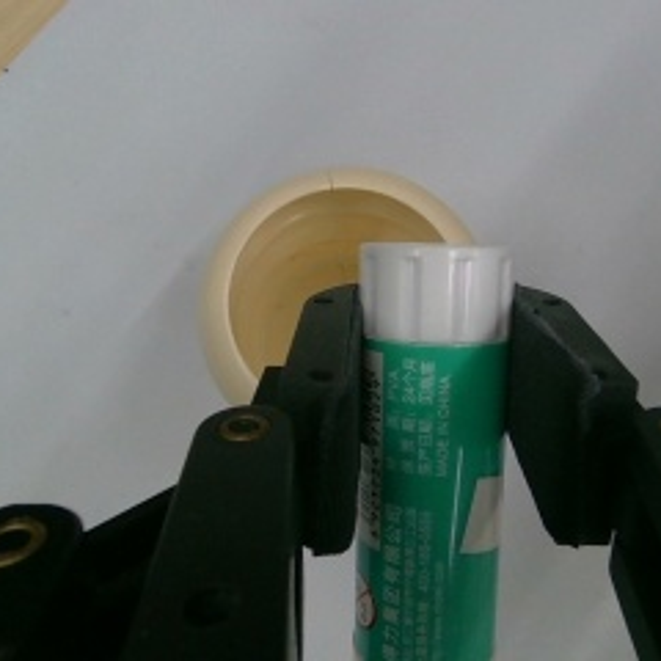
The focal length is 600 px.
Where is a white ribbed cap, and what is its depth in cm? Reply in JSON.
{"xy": [436, 287], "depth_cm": 9.1}
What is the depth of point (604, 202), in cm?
31.6
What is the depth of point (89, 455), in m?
0.278
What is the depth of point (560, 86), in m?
0.325
